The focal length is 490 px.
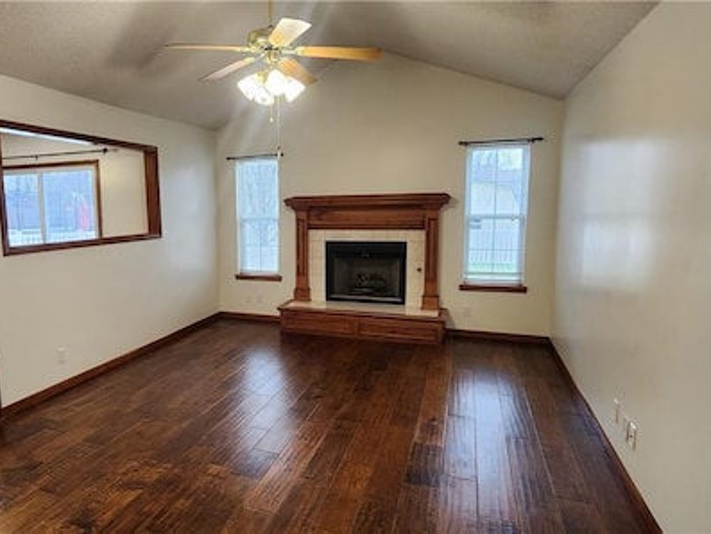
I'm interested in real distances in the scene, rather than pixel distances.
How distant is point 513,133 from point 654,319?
3130 mm

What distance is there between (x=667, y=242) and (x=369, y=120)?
3677mm

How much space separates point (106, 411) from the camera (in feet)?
10.7

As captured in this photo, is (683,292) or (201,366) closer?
(683,292)

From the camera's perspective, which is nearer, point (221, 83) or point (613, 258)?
point (613, 258)

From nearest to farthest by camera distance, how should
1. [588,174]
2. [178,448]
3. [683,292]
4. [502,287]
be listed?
[683,292] → [178,448] → [588,174] → [502,287]

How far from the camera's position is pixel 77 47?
299 cm

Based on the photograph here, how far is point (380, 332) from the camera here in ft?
17.4

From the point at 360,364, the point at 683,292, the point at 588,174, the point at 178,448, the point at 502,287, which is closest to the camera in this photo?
the point at 683,292

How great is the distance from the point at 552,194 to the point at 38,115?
4646 mm

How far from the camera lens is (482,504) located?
8.20 feet

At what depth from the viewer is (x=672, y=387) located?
7.41ft

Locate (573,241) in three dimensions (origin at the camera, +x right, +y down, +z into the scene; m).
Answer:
(1.69, -0.21, 4.27)

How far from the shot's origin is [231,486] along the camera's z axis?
247cm

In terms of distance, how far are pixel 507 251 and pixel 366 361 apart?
1985mm

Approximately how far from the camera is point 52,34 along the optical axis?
276cm

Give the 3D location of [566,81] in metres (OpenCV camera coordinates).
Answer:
(1.67, -1.51, 4.34)

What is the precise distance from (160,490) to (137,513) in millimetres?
207

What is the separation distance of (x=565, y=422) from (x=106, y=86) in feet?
13.8

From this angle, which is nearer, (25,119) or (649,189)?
(649,189)

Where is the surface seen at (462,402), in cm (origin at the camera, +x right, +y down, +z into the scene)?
(75, 100, 378)

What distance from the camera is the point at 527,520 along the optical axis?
241cm

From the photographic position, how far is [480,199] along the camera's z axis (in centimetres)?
544
